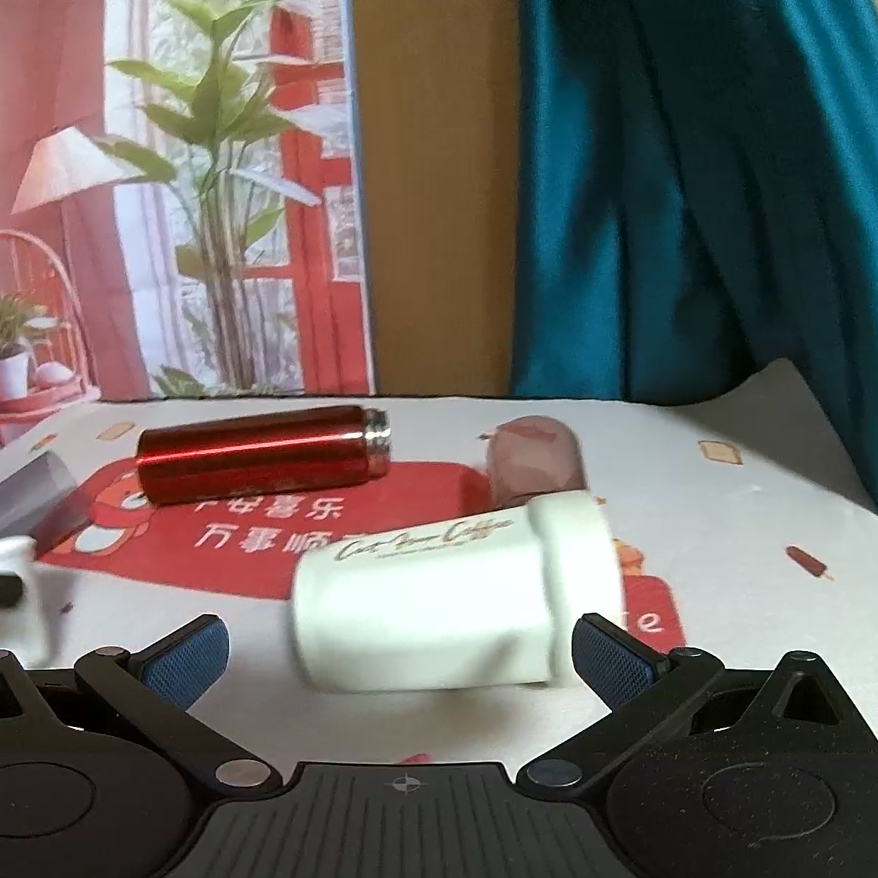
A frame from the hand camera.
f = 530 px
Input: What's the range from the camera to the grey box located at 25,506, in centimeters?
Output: Roughly 33.7 centimeters.
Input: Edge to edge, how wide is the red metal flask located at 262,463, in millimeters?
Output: The red metal flask located at 262,463: about 63 millimeters.
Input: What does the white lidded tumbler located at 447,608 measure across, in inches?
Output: roughly 2.9 inches
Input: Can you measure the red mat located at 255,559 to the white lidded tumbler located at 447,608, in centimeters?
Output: Straight line: 18.2 centimeters.
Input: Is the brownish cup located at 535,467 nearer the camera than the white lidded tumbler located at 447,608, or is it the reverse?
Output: The white lidded tumbler is the nearer one.
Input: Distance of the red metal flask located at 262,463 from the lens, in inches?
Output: About 15.5 inches.
